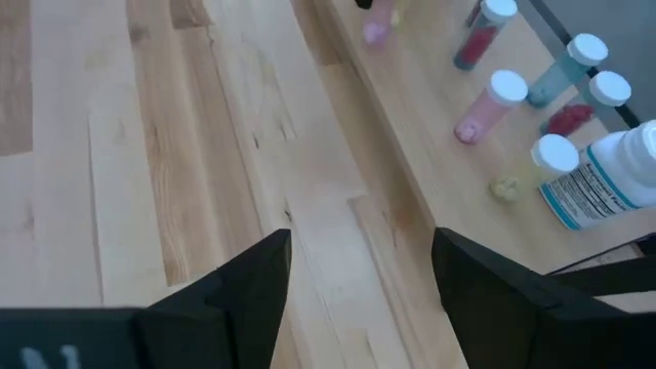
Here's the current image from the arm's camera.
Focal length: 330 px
Measured only along the gripper's pointing direction, how far away from the fingertips is the pink medicine bottle near <504, 92>? Answer in cm. Round it. Answer in a sentence. -> Only counting the approach direction, the pink medicine bottle near <504, 92> is forward of the fingertip plane by 13 cm.
Current distance from fingertips to the white cap near <586, 47>? Answer in cm. Round it. Answer in a sentence. -> From the end effector fingertips to the white cap near <586, 47> it is 26 cm.
Aligning with the pink medicine bottle near <504, 92>. Lateral correction? Vertical correction? Answer in cm. Round it. Answer in a sentence. -> The alignment correction needed for the pink medicine bottle near <504, 92> in the end effector's frame is 10 cm to the right and 4 cm up.
